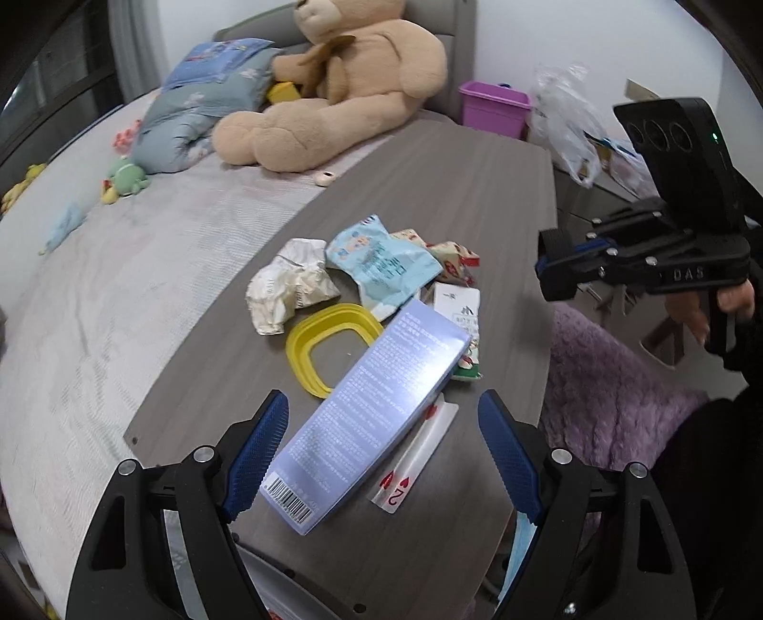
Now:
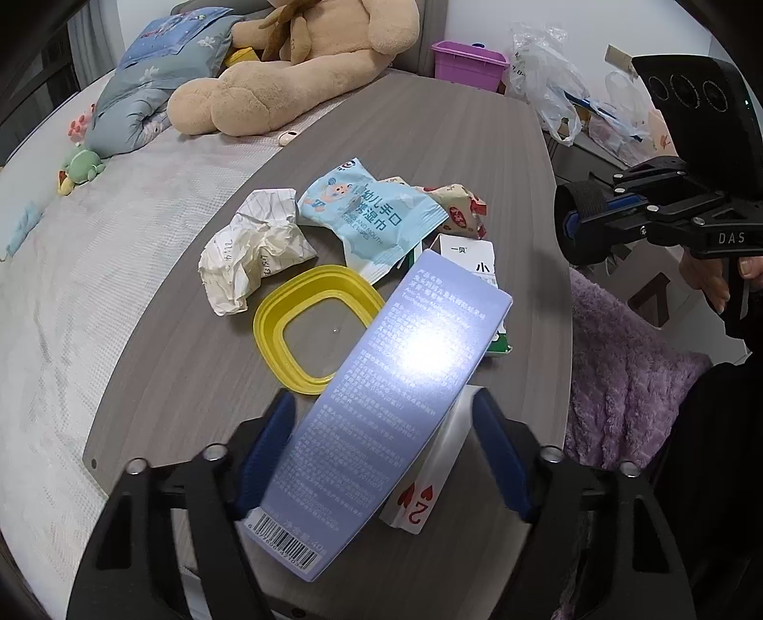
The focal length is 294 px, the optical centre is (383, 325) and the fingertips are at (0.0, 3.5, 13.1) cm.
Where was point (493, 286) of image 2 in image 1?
[460, 327]
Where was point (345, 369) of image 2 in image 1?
[347, 378]
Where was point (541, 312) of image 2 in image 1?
[519, 347]
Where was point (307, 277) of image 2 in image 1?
[331, 312]
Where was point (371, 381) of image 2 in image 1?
[364, 387]
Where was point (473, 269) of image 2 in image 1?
[459, 312]
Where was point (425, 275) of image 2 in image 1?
[409, 316]
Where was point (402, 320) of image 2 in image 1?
[389, 347]
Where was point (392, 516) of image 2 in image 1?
[373, 494]
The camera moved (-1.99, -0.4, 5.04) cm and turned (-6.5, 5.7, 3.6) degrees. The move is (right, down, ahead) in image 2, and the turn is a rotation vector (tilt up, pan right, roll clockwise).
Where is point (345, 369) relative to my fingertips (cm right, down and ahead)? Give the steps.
In image 1: (347, 378)
Lens distortion: small
Without the rotation = (347, 378) rotated by (6.5, -5.7, -3.6) degrees = (320, 348)
Shift in x = 320 − 345 = -25 px
Pixels from centre = 320 − 383 = -63 px
Depth = (focal length × move right − pixels from centre × move ahead) / shift = (294 × (-1.99) − (-63) × 5.04) / (-25) = (-585.06 − (-317.52)) / (-25) = -267.54 / (-25) = 10.7 cm
Right of the camera = (x − centre x) × depth / focal length = (345 − 383) × 10.7 / 294 = -1.4 cm
Down from the camera = (y − centre y) × depth / focal length = (369 − 325) × 10.7 / 294 = 1.6 cm
From the fingertips = (right, down, depth) − fingertips = (-1.4, 1.6, 10.7) − (0.0, 3.5, 13.1) = (-1.4, -1.9, -2.4) cm
If I closed now, would that point be between the fingertips? no
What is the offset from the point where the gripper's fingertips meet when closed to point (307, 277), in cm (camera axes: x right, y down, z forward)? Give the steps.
In image 1: (331, 312)
Lens distortion: too large to triangulate
Estimated depth ≈ 17.5 cm
Right of the camera = (x − centre x) × depth / focal length = (307 − 383) × 17.5 / 294 = -4.5 cm
Down from the camera = (y − centre y) × depth / focal length = (277 − 325) × 17.5 / 294 = -2.9 cm
From the fingertips = (right, down, depth) − fingertips = (-4.5, -2.9, 17.5) − (0.0, 3.5, 13.1) = (-4.5, -6.4, 4.4) cm
If I closed now, would that point be between the fingertips? no
